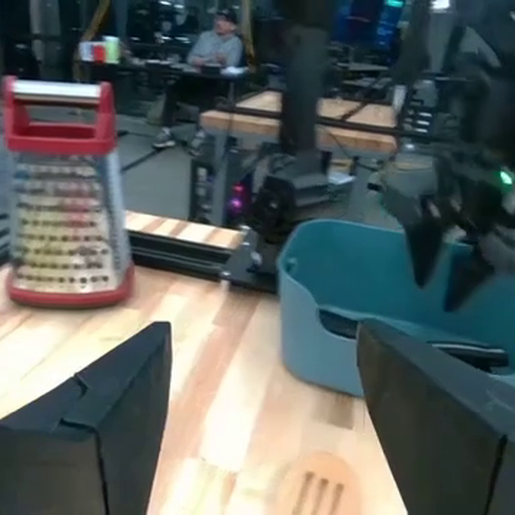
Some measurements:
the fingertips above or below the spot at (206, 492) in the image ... above
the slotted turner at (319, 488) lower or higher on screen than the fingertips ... lower
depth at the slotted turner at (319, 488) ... 372 mm
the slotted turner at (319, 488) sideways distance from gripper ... 62 mm to the right
